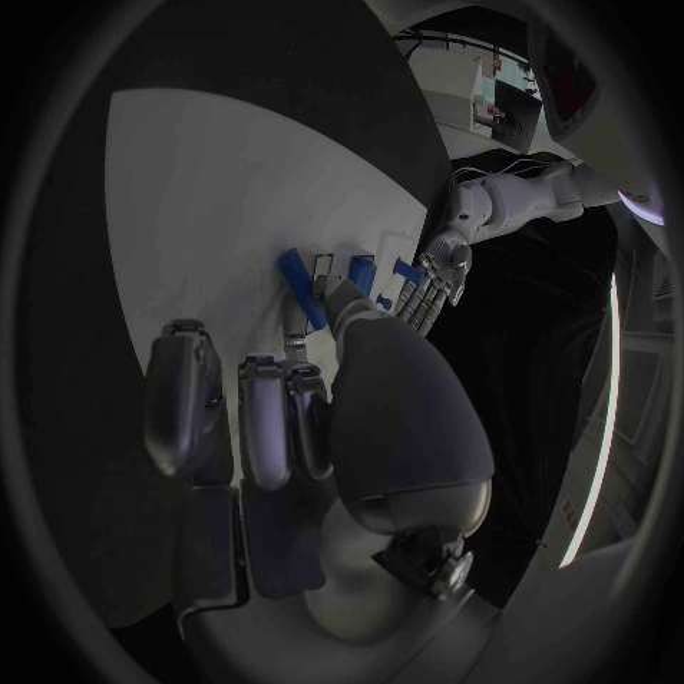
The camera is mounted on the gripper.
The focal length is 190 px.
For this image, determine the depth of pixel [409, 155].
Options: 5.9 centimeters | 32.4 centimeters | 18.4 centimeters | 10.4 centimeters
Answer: 18.4 centimeters
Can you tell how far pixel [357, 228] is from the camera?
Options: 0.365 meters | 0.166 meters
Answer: 0.166 meters
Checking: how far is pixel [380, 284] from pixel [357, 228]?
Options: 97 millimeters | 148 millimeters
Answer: 97 millimeters
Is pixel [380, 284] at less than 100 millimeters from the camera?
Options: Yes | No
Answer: No
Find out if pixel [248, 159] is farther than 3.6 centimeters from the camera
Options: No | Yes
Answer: Yes
